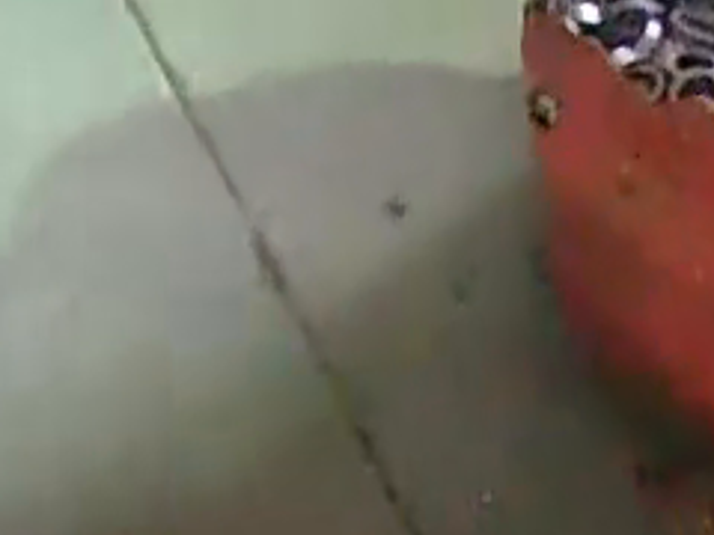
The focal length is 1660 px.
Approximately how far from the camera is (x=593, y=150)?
146.1 centimetres

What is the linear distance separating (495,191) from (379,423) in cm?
30.0

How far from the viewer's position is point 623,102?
4.652ft

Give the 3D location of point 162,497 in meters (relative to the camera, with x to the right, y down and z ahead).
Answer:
(-0.212, 0.249, 1.830)

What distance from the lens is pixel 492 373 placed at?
1926mm

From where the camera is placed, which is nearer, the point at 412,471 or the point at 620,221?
the point at 620,221

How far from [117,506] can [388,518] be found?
1.044ft

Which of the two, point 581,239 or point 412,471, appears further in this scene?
point 412,471

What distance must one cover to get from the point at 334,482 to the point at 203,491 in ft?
0.514

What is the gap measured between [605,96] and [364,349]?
56.1 centimetres

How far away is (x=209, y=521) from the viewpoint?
185.6 centimetres

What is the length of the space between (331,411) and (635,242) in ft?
1.676

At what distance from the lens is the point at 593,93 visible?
142.6 cm

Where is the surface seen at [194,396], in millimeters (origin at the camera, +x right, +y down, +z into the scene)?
(-176, 140, 1826)

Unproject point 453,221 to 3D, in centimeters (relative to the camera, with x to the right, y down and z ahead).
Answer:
(10.8, -5.2, 185.7)

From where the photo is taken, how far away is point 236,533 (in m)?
1.865

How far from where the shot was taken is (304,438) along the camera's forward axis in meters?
1.885

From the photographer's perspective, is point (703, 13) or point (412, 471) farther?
point (412, 471)

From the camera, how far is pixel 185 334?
1808 mm

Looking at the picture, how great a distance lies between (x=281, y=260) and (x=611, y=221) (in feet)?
1.459

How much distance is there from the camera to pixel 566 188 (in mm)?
1527
